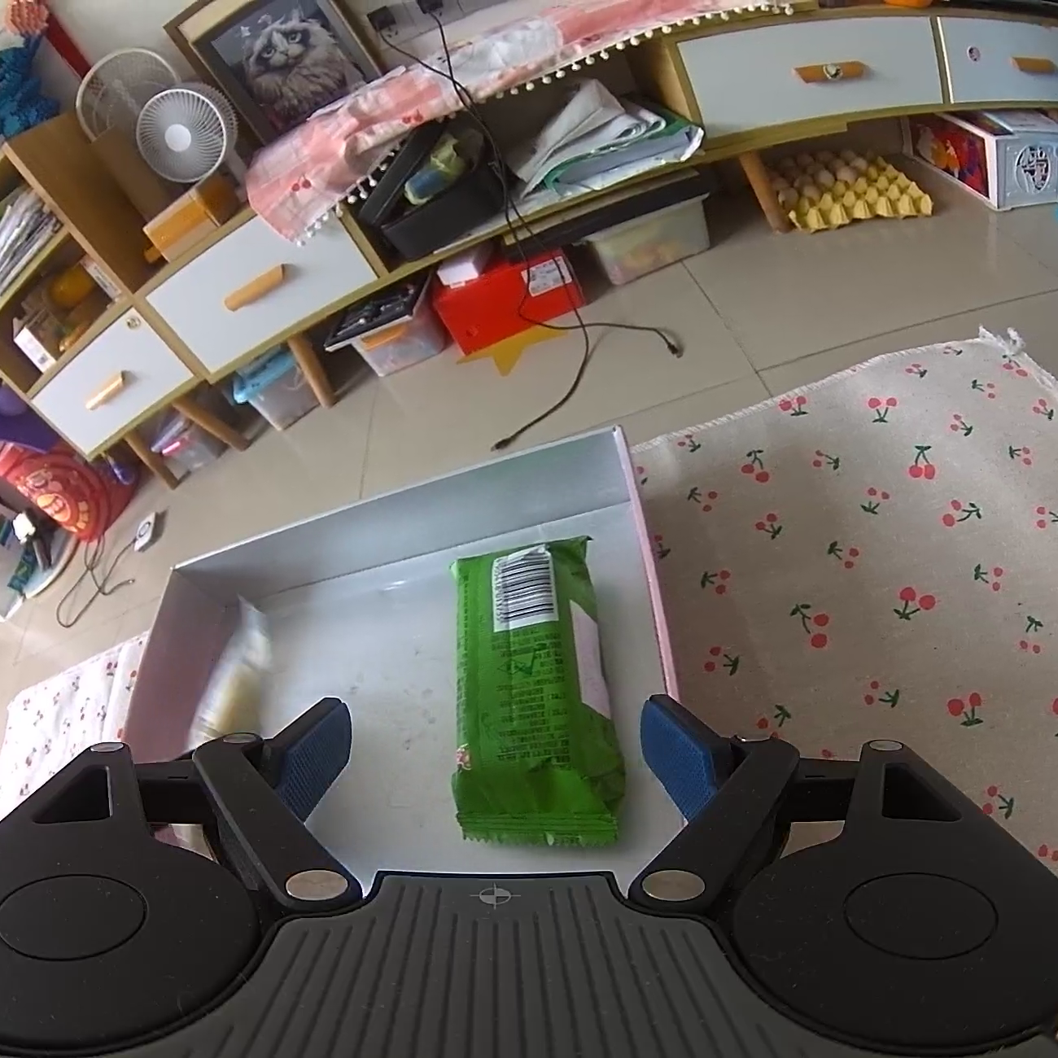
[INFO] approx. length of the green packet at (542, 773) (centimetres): 10.0
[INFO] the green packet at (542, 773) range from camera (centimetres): 16.9
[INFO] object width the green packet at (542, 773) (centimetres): 4.6
